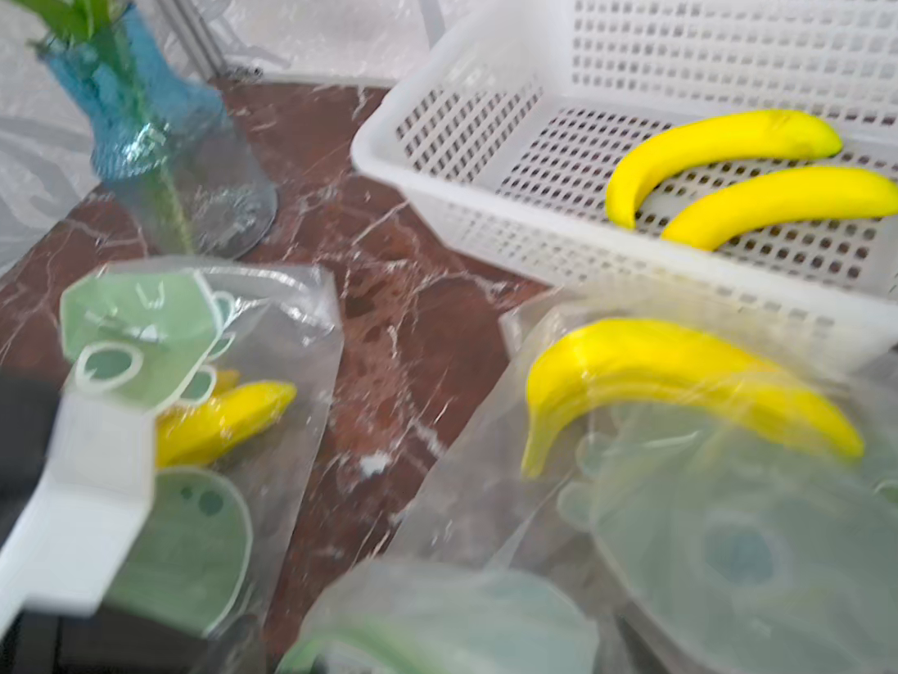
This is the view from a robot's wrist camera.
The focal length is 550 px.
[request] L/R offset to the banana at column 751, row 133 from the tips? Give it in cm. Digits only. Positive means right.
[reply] 22.5
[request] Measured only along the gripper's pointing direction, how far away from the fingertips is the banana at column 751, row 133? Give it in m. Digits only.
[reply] 0.341
